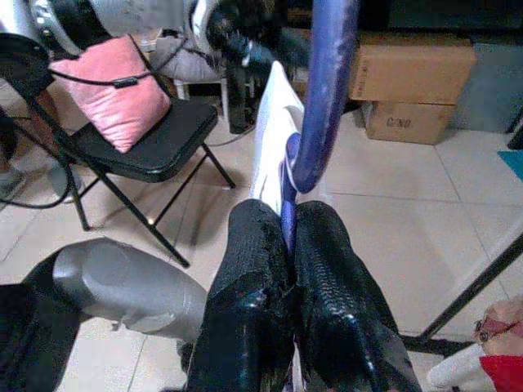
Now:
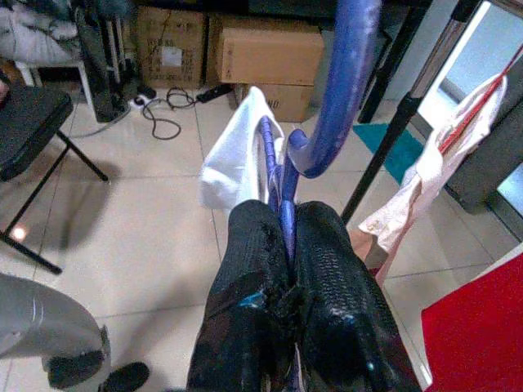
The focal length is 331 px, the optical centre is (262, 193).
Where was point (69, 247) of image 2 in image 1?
[197, 244]
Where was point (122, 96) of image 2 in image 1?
[253, 110]
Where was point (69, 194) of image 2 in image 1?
[202, 197]
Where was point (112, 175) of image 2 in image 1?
[238, 184]
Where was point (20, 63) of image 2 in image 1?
[177, 80]
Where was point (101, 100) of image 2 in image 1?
[236, 113]
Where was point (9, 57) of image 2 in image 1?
[170, 76]
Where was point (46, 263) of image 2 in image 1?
[178, 256]
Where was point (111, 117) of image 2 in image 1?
[243, 128]
